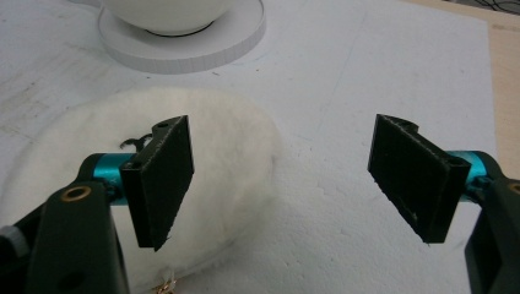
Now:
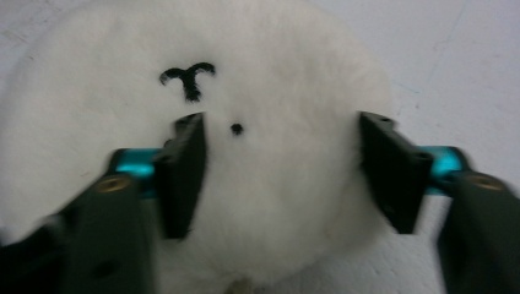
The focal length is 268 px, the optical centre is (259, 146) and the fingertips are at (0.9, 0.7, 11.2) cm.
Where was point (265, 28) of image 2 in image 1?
[191, 109]
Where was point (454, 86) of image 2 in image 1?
[334, 133]
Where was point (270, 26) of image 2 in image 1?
[194, 107]
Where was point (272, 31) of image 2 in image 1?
[196, 109]
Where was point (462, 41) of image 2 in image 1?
[338, 103]
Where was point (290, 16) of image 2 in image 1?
[207, 100]
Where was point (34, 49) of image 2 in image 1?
[35, 138]
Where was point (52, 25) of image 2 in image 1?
[49, 122]
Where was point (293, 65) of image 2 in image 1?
[211, 128]
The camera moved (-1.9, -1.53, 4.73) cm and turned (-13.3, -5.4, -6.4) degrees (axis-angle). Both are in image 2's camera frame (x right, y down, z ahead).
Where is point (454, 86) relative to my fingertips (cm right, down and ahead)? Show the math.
In image 1: (334, 133)
Lens distortion: small
With the camera's turn undone = (334, 133) rotated by (13.3, 5.4, 6.4) degrees = (370, 78)
Shift in x = 370 - 454 = -84 px
Pixels from centre = 370 - 259 = 111 px
Depth = (focal length * move right - pixels from centre * move ahead) / shift = (268 * (-1.9) - 111 * 4.73) / (-84) = (-509.2 - 525.03) / (-84) = -1034.23 / (-84) = 12.3 cm
Right of the camera: about 9.1 cm
Down from the camera: about -2.8 cm
From the fingertips = (right, down, depth) - fingertips = (9.1, -2.8, 12.3) - (0.9, 0.7, 11.2) = (8.2, -3.5, 1.1) cm
If I closed now, would that point be between the fingertips? no
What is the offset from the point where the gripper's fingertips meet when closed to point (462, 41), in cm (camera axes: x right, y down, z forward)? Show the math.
In image 1: (338, 103)
Lens distortion: small
With the camera's turn undone = (338, 103) rotated by (13.3, 5.4, 6.4) degrees = (381, 45)
Shift in x = 381 - 462 = -81 px
Pixels from centre = 381 - 259 = 122 px
Depth = (focal length * move right - pixels from centre * move ahead) / shift = (268 * (-1.9) - 122 * 4.73) / (-81) = (-509.2 - 577.06) / (-81) = -1086.26 / (-81) = 13.4 cm
Right of the camera: about 10.3 cm
Down from the camera: about -5.4 cm
From the fingertips = (right, down, depth) - fingertips = (10.3, -5.4, 13.4) - (0.9, 0.7, 11.2) = (9.4, -6.1, 2.2) cm
If I closed now, would that point be between the fingertips? no
